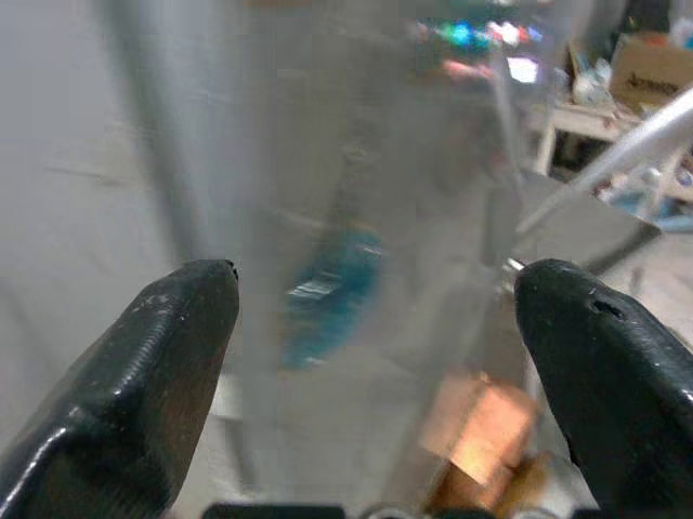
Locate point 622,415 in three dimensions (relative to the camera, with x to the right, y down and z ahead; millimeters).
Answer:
(41, 24, 66)

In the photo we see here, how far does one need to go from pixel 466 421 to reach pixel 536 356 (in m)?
0.734

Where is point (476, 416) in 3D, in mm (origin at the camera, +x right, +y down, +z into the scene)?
(221, 276, 767)

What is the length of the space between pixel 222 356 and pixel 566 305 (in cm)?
7.0

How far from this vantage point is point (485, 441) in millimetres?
734

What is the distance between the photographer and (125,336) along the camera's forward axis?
6.6cm

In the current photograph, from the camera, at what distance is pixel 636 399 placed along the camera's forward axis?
63mm

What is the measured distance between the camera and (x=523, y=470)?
2.698 ft

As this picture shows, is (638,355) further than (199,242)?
No

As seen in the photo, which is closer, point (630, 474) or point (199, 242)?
point (630, 474)

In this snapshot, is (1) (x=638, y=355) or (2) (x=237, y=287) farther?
(2) (x=237, y=287)

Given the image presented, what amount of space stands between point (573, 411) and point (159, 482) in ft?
0.234

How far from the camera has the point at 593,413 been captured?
0.073 metres

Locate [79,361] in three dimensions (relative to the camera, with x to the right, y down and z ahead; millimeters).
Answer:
(-40, 15, 64)

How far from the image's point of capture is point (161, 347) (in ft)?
0.213

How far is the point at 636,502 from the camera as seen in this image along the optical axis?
6.3cm

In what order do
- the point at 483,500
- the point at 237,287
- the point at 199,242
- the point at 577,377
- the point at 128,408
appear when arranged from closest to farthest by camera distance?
1. the point at 128,408
2. the point at 577,377
3. the point at 237,287
4. the point at 199,242
5. the point at 483,500

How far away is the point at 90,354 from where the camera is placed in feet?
0.210

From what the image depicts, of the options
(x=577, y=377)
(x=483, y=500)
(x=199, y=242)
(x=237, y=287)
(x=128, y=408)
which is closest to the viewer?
(x=128, y=408)

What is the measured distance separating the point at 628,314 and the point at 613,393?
13mm

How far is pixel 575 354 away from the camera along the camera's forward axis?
0.078 m

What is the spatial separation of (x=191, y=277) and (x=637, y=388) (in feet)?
0.249

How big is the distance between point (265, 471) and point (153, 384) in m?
0.229
